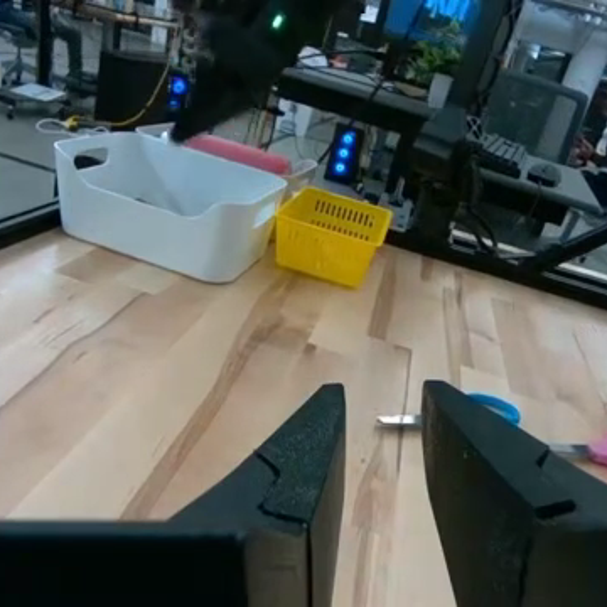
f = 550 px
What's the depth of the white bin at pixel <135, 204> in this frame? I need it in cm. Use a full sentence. The depth of the white bin at pixel <135, 204> is 48.3 cm.
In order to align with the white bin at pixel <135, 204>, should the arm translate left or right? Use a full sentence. Relative to my fingers, the white bin at pixel <135, 204> is on my left.
